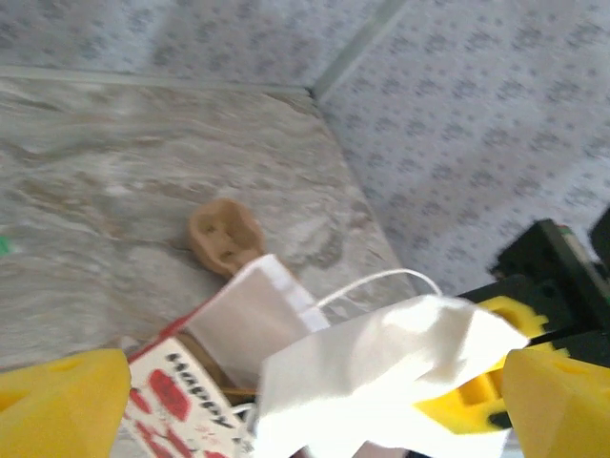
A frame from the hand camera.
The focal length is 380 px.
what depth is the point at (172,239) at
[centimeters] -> approximately 56.2 cm
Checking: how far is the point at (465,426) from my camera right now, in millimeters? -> approximately 145 mm
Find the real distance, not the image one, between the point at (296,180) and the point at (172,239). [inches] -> approximately 12.0 in
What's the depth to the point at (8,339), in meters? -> approximately 0.401 m
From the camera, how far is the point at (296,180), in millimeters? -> approximately 779 mm
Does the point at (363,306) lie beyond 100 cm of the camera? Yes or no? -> no
